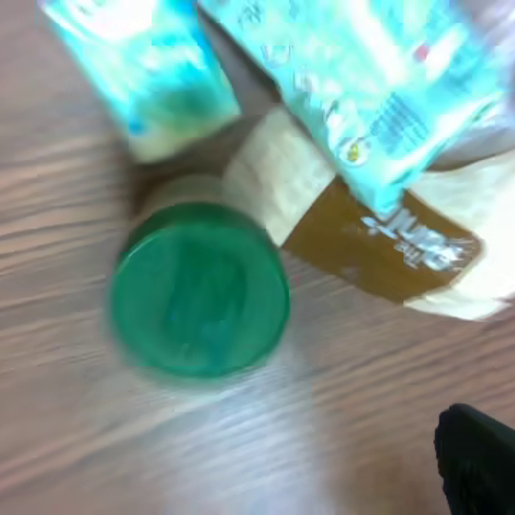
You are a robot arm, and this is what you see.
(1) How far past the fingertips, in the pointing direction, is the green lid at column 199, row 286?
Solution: Approximately 8.0 centimeters.
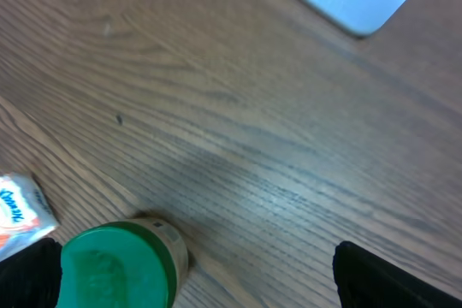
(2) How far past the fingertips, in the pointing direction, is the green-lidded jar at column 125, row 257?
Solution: Approximately 3.3 centimeters.
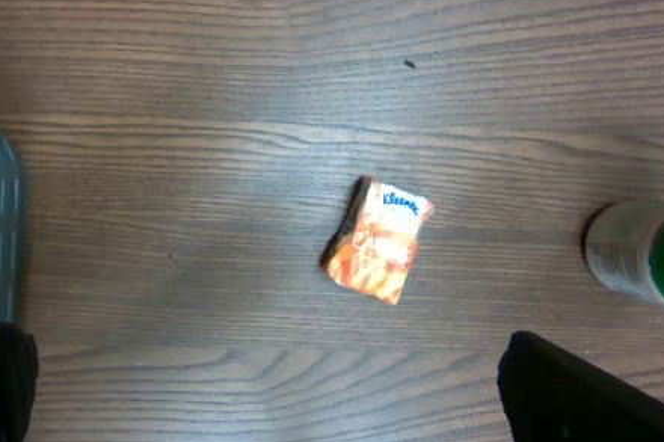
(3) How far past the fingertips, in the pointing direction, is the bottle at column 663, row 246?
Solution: Approximately 17.5 centimeters.
